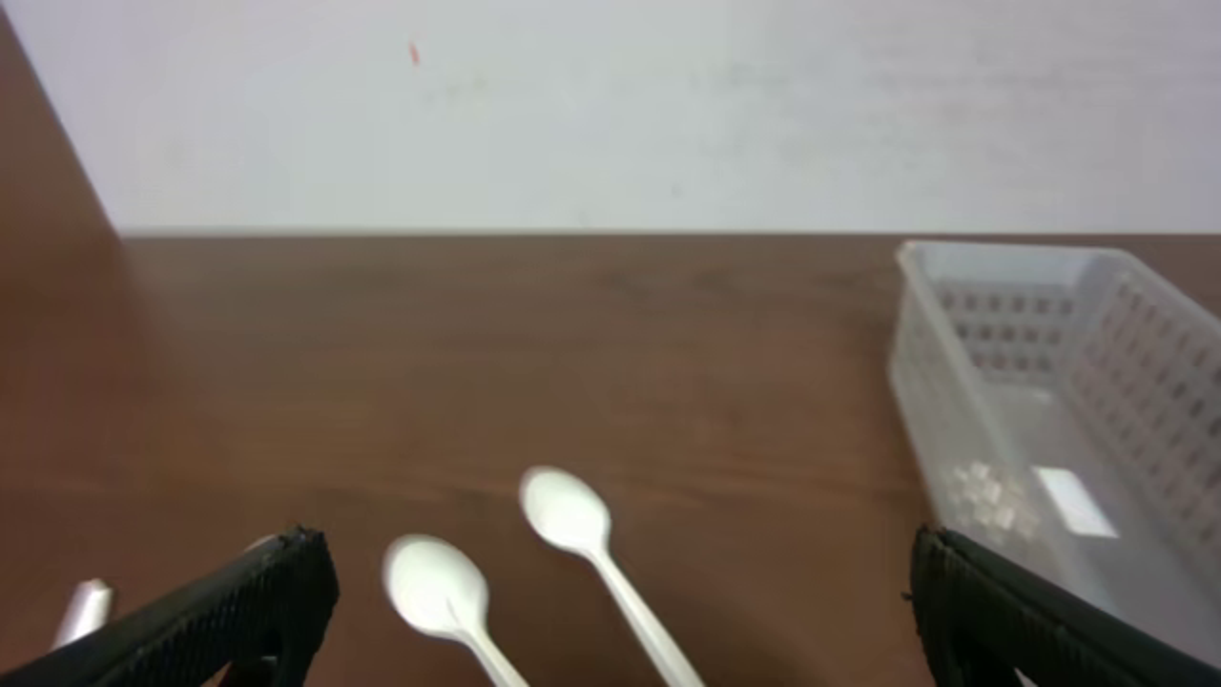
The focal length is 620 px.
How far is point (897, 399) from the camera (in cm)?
38.9
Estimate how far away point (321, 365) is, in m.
0.43
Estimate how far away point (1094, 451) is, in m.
0.34
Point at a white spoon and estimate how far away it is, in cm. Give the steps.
Pixel: (434, 582)
Opposite edges: (443, 636), (484, 578)
Apparent size = √((484 - 443)² + (636 - 578)²) = 71 px
Actual size ≈ 2.9 cm
Depth = focal length × actual size / apparent size = 620 × 2.9 / 71 = 25.3 cm
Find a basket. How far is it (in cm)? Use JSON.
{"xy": [1057, 352], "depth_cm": 36.6}
